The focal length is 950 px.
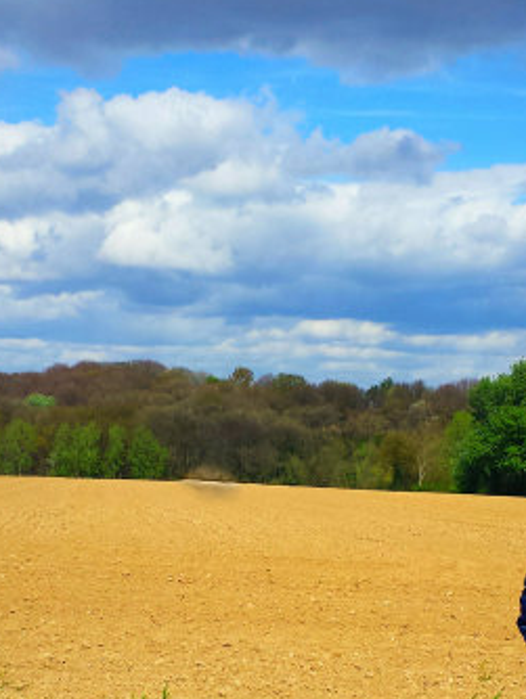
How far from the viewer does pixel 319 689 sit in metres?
8.64

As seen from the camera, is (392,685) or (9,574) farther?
(9,574)

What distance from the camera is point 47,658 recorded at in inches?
373

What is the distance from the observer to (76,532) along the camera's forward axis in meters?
19.6

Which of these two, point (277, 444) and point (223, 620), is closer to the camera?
point (223, 620)

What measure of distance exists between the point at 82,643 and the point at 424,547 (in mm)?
10549

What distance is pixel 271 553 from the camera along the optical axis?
17.5 metres

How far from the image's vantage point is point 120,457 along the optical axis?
46486 millimetres

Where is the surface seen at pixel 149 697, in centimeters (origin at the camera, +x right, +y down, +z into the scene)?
(-101, 309, 818)

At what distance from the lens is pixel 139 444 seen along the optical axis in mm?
46538

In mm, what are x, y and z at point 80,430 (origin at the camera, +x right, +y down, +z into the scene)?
(-8977, 4027, 46967)

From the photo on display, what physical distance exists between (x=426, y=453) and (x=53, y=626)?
172 feet

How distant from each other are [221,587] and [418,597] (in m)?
2.91

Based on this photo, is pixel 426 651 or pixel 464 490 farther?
pixel 464 490

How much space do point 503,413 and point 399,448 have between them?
11325 millimetres

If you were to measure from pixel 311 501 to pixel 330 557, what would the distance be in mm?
14865

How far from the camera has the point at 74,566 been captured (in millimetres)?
15409

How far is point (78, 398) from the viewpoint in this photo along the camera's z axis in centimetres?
5438

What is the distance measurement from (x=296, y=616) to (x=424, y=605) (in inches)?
80.2

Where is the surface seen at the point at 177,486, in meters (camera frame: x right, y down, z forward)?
(-3.12, 5.01, 34.35)

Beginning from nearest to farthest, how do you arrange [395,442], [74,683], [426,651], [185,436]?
[74,683], [426,651], [185,436], [395,442]

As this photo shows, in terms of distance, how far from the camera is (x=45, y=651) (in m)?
9.72

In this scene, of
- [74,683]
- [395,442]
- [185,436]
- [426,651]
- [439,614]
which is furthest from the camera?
[395,442]
